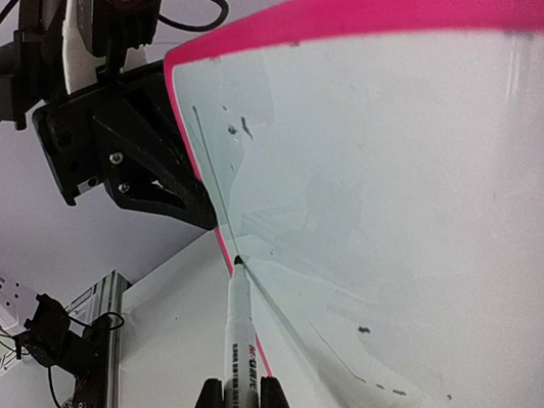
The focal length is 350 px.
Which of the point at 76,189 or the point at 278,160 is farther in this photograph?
the point at 76,189

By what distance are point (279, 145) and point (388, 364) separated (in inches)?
1.91

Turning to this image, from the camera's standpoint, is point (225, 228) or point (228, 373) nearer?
point (228, 373)

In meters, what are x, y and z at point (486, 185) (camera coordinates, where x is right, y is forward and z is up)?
(0.020, 0.029, 0.002)

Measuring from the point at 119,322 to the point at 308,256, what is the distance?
0.58m

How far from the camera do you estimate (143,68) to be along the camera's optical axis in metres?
0.19

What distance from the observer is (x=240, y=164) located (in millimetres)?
93

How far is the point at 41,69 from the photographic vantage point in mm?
206

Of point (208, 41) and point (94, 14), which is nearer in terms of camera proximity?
point (208, 41)

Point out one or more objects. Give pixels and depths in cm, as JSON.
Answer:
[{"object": "marker", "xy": [239, 356], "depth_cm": 9.8}]

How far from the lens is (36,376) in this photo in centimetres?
56.4

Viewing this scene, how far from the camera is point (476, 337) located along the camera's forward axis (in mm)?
38

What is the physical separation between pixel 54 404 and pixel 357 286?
66.2cm

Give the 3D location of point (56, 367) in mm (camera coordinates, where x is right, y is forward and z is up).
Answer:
(-411, 540, -317)

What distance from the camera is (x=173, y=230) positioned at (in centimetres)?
62.3

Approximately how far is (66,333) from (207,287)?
0.774 feet

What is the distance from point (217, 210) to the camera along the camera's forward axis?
5.78 inches

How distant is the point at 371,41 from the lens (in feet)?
0.11
